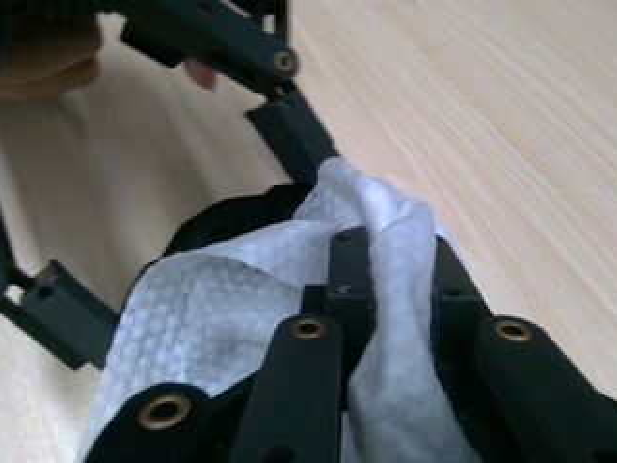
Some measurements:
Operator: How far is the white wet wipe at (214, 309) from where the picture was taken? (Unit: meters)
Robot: That's 0.090 meters.
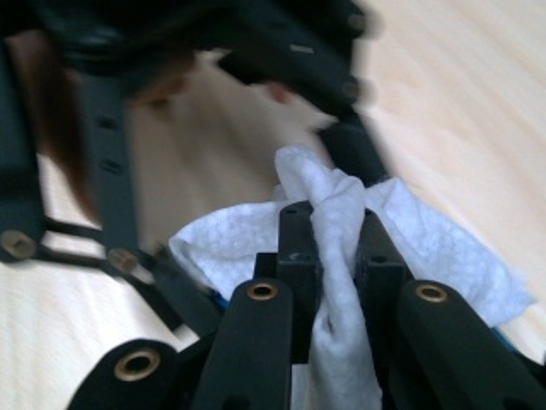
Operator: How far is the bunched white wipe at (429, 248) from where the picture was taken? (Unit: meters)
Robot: That's 0.087 meters.
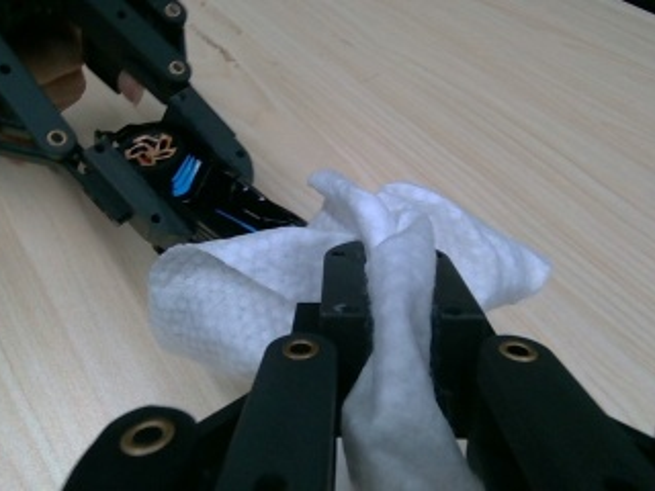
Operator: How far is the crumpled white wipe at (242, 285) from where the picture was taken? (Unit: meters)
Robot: That's 0.100 meters.
